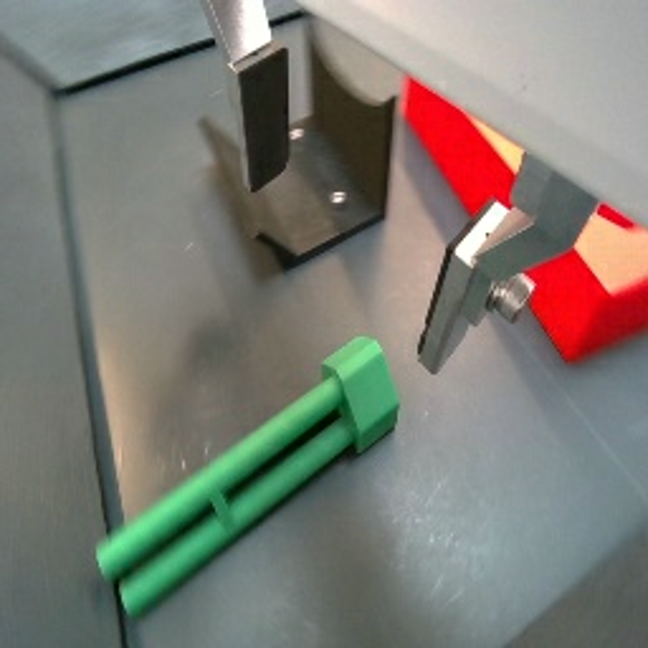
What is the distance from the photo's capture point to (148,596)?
0.181 meters

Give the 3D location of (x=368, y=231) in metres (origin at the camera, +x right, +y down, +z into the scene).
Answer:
(0.039, -0.054, 0.301)

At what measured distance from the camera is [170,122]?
1.262 feet

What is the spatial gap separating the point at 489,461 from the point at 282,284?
155 mm

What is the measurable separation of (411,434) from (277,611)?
0.321 feet

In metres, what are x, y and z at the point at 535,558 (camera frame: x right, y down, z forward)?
(0.106, 0.084, 0.190)

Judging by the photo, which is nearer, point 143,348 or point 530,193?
point 530,193

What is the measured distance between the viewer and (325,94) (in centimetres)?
32.4

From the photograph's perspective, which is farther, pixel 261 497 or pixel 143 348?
pixel 143 348

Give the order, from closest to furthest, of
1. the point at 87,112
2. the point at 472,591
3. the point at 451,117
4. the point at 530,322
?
the point at 472,591 → the point at 530,322 → the point at 451,117 → the point at 87,112

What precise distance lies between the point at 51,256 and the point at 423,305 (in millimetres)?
260

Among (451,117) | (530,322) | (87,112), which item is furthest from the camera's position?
(87,112)

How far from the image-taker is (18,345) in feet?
0.724

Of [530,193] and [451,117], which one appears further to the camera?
[451,117]

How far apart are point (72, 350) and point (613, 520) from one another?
308mm

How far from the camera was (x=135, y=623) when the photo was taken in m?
0.183

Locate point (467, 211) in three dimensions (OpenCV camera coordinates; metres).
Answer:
(0.117, -0.067, 0.306)

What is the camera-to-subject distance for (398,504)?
0.671 ft

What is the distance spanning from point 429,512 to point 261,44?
0.175 metres

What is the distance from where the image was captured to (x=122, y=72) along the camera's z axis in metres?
0.429

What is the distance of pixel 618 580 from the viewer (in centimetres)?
17.0

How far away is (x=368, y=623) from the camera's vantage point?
180mm

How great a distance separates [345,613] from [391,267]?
6.70 inches
